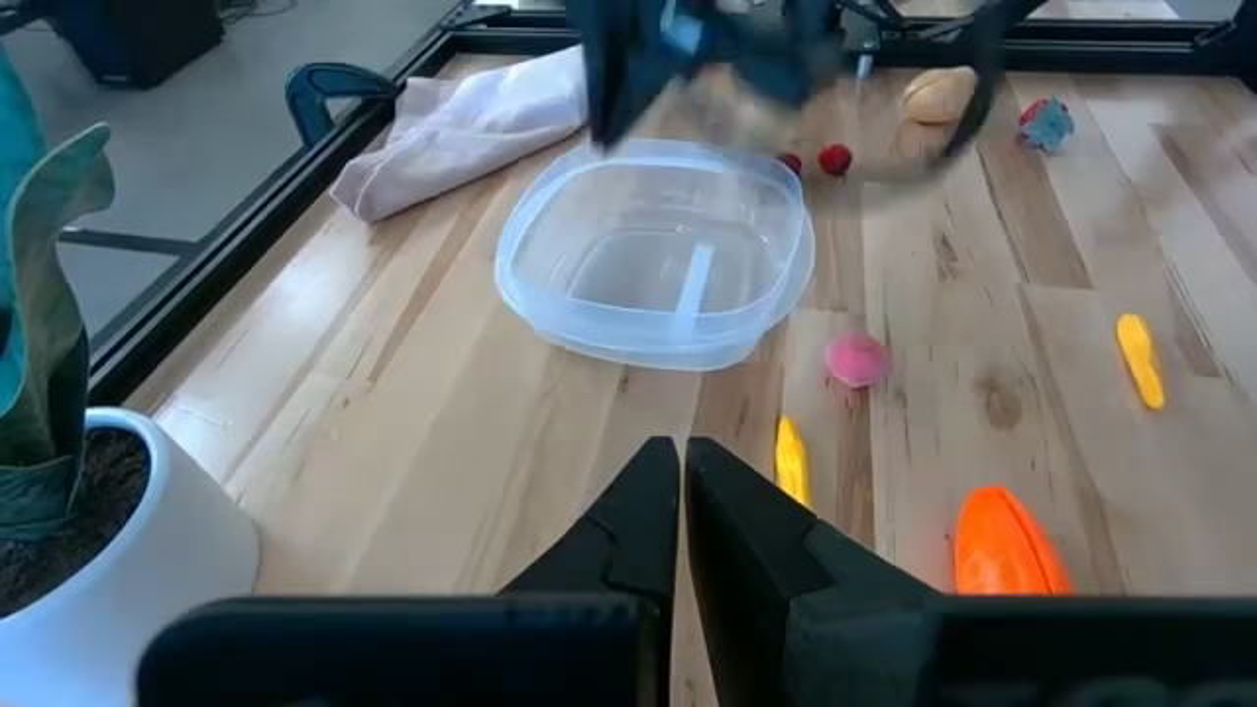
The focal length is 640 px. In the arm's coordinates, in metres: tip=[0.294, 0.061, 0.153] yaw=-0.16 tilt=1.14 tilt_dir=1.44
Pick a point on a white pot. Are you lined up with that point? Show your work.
White pot: at (79, 493)
Spot straight below the gripper: below the picture
Offset right in the picture: about -0.210 m
Offset up in the picture: about 0.059 m
Picture right, in the arm's axes = (cos(yaw), sin(yaw)) = (cos(-0.16), sin(-0.16)) = (0.987, -0.159)
Picture up, in the arm's axes = (-sin(yaw), cos(yaw)) = (0.159, 0.987)
Move = offset right * picture right + offset up * picture up = -0.210 * (0.987, -0.159) + 0.059 * (0.159, 0.987) = (-0.198, 0.092) m
Goal = tip + move = (0.294, 0.061) + (-0.198, 0.092) = (0.096, 0.153) m
Distance to move = sqrt((-0.198)^2 + 0.092^2) = 0.218 m
Lined up (within 0.02 m)? 0.218 >= 0.02, so no
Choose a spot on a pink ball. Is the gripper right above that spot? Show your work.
Pink ball: at (855, 358)
Spot straight below the gripper: below the picture
Offset right in the picture: about 0.099 m
Offset up in the picture: about 0.179 m
Picture right, in the arm's axes = (cos(yaw), sin(yaw)) = (cos(-0.16), sin(-0.16)) = (0.987, -0.159)
Picture up, in the arm's axes = (-sin(yaw), cos(yaw)) = (0.159, 0.987)
Move = offset right * picture right + offset up * picture up = 0.099 * (0.987, -0.159) + 0.179 * (0.159, 0.987) = (0.126, 0.161) m
Goal = tip + move = (0.294, 0.061) + (0.126, 0.161) = (0.420, 0.222) m
Distance to move = sqrt(0.126^2 + 0.161^2) = 0.204 m
Lined up (within 0.02 m)? 0.204 >= 0.02, so no
